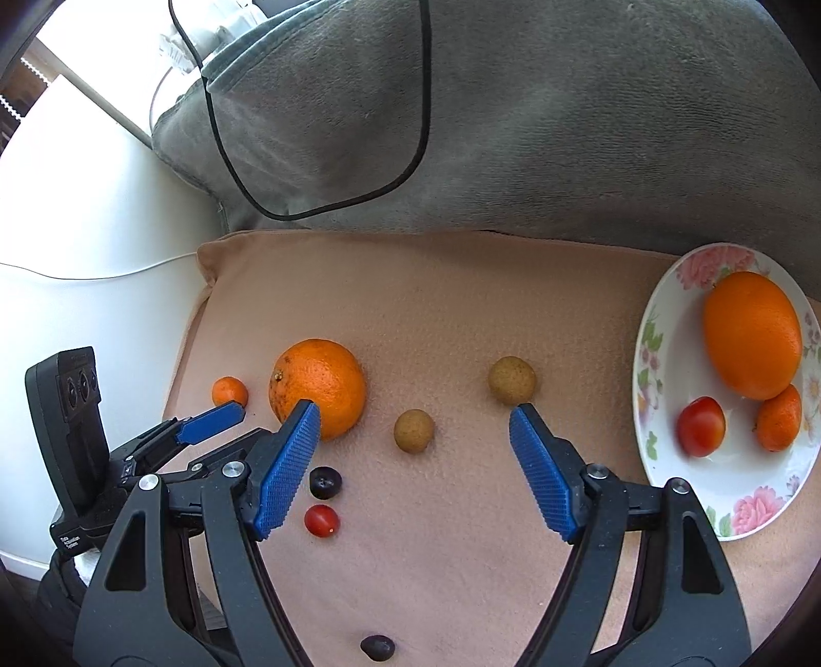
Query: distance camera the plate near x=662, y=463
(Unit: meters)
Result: 0.11 meters
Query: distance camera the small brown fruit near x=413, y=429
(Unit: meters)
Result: 0.18 meters
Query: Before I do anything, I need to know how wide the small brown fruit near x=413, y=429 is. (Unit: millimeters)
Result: 25 millimeters
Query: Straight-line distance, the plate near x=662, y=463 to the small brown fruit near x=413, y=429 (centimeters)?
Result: 14 centimeters
